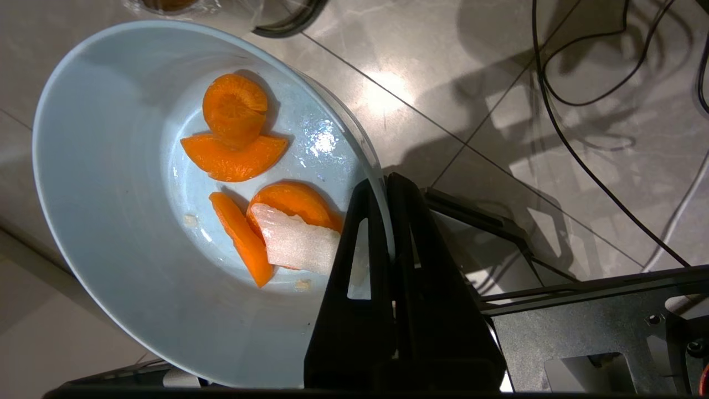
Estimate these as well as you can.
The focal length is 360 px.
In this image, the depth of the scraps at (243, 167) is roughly 13 centimetres.
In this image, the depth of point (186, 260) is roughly 14 centimetres.
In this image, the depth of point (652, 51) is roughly 59 centimetres.
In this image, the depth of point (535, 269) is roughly 52 centimetres.
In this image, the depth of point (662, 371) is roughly 35 centimetres.
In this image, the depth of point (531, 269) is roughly 52 centimetres.
